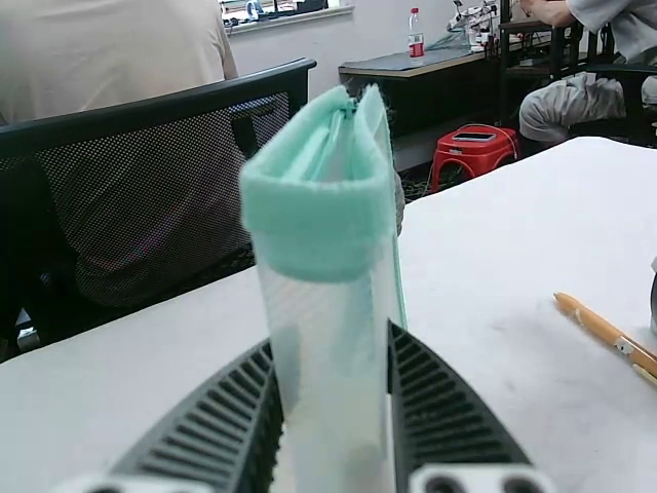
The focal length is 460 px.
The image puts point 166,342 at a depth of 41.3 cm.
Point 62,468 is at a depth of 31.6 cm.
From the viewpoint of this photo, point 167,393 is 35.5 cm away.
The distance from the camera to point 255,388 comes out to 10.1 cm.
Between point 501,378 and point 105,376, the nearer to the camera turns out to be point 501,378.
